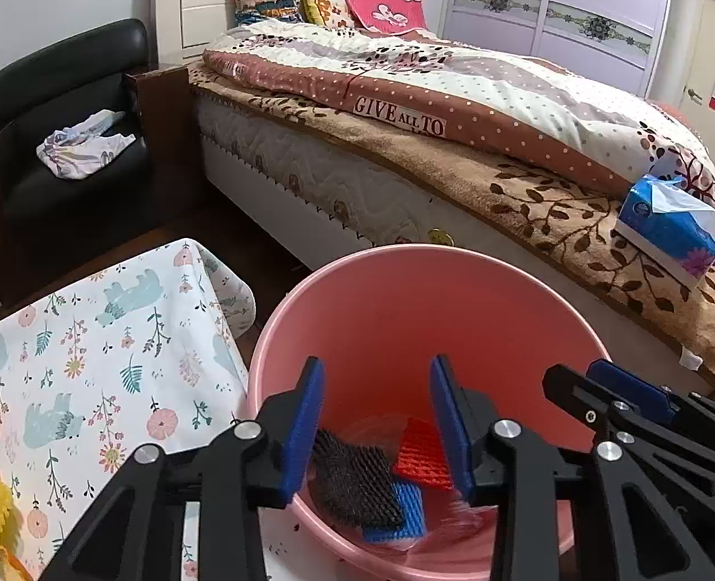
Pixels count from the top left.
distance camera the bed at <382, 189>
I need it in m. 0.546 metres
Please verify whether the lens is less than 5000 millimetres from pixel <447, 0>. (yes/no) Yes
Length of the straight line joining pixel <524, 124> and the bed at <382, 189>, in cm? 24.7 centimetres
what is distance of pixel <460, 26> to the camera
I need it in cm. 221.6 centimetres
